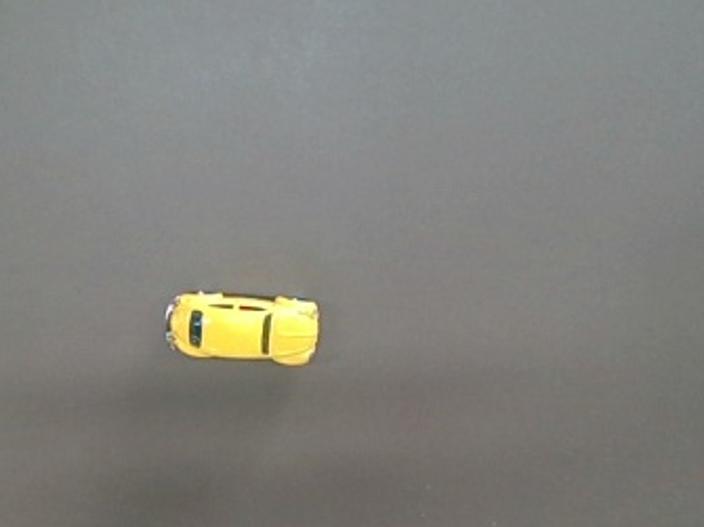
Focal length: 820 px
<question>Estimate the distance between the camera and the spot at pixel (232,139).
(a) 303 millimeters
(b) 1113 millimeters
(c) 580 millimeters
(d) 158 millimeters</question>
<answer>(c)</answer>
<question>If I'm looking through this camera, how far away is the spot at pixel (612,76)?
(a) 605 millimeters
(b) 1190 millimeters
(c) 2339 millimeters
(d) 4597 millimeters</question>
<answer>(a)</answer>
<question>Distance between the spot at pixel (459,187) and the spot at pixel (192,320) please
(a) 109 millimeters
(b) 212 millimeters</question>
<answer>(b)</answer>
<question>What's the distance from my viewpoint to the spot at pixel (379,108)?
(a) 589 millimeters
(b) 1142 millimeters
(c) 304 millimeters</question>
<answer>(a)</answer>
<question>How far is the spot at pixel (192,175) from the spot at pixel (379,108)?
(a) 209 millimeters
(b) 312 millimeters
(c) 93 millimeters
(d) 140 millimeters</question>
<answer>(d)</answer>
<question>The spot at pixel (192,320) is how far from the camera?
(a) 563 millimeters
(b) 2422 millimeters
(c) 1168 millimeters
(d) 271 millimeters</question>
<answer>(a)</answer>
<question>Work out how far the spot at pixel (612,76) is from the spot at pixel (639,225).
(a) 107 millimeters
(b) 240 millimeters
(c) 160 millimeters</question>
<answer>(a)</answer>
